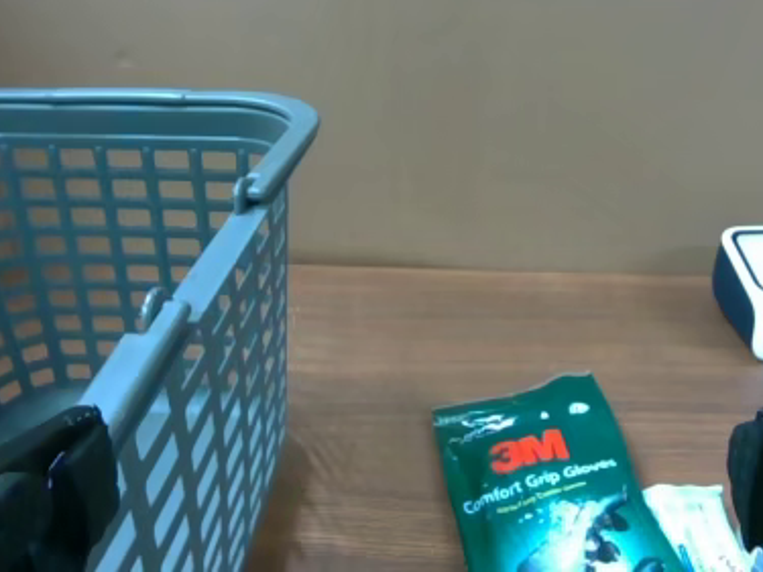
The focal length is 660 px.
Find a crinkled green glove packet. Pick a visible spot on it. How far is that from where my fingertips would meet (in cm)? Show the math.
Where the fingertips would meet: pixel (426, 440), depth ≈ 9.5 cm
Crinkled green glove packet: pixel (550, 511), depth ≈ 43.8 cm
Ahead = object depth - fingertip depth = 43.8 - 9.5 = 34.3 cm
Right of the fingertips ≈ 7.9 cm
Down from the fingertips ≈ 16.9 cm
Straight-line distance = √(ahead² + right² + down²) = √(34.3² + 7.9² + 16.9²) = 39.0 cm
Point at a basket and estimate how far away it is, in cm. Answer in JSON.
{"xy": [5, 216], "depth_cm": 50.6}
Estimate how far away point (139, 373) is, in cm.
20.2
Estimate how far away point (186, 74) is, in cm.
71.7
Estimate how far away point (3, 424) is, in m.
0.506
